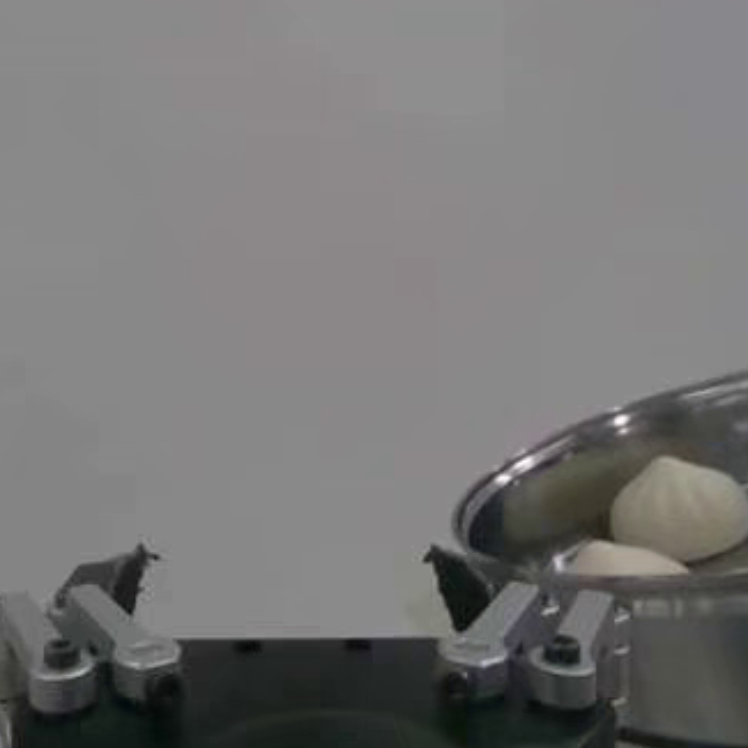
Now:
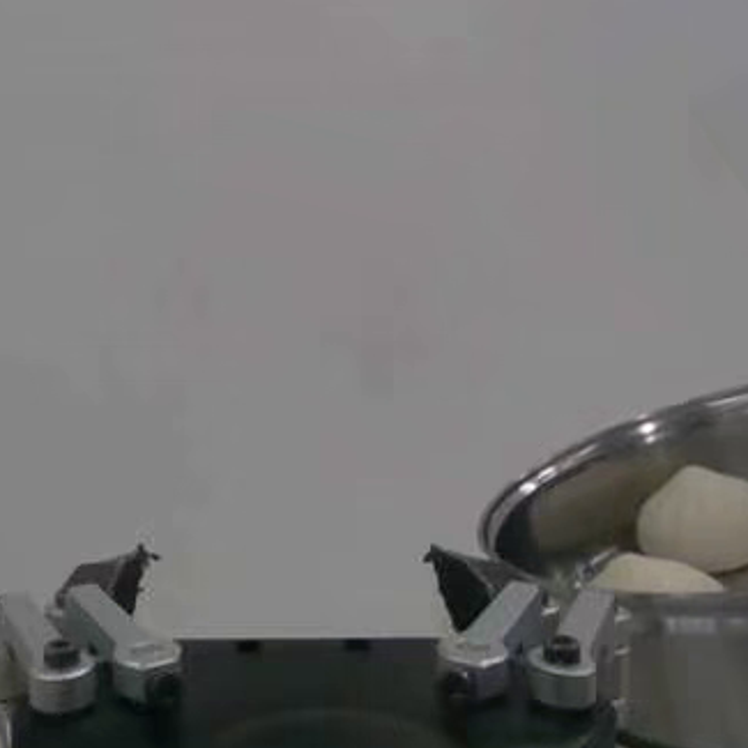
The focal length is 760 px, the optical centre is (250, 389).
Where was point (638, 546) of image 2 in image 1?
[612, 535]
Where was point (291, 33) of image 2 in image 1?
[271, 27]
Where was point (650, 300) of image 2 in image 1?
[626, 296]
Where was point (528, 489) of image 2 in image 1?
[502, 480]
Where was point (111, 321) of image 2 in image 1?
[90, 314]
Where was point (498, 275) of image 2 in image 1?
[476, 270]
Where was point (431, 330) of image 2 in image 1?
[410, 324]
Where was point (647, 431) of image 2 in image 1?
[621, 423]
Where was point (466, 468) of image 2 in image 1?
[444, 462]
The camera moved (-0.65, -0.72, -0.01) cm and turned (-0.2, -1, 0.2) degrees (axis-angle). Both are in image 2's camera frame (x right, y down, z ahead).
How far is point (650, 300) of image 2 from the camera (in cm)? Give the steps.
Match in image 1: (626, 296)
Lens distortion: small
With the camera's turn undone = (626, 296) rotated by (0.2, 1, -0.2) degrees = (642, 291)
Disparity in y = 291 - 300 = -9 px, too small to triangulate
Depth by eye ~ 66.4 cm
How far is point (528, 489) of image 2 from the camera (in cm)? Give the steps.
Match in image 1: (502, 480)
Lens distortion: small
With the camera's turn undone = (502, 480) rotated by (0.2, 1, -0.2) degrees = (517, 477)
Disparity in y = 477 - 489 = -12 px
Pixels from centre = 477 - 389 = 88 px
Depth = (focal length * move down - pixels from centre * move ahead) / disparity = (760 * (-0.72) - 88 * (-0.01)) / (-12) = (-547.2 - (-0.88)) / (-12) = -546.32 / (-12) = 45.5 cm
